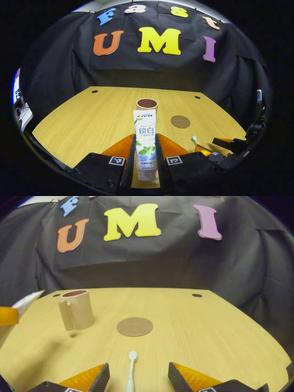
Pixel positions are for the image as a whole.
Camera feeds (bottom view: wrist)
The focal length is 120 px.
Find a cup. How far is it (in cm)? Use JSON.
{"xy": [77, 309], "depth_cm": 25.9}
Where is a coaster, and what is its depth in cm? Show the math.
Position in the image: (134, 326)
Edge pixels: (116, 326), (152, 326)
Apparent size = 152 - 116 = 36 px
Actual size ≈ 8.9 cm
Distance from the camera = focal length · actual size / apparent size = 120 · 8.9 / 36 = 29.7 cm
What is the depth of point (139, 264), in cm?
62.8
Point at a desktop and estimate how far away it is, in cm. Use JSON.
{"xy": [197, 330], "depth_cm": 26.0}
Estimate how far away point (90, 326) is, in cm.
29.8
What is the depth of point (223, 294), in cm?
58.9
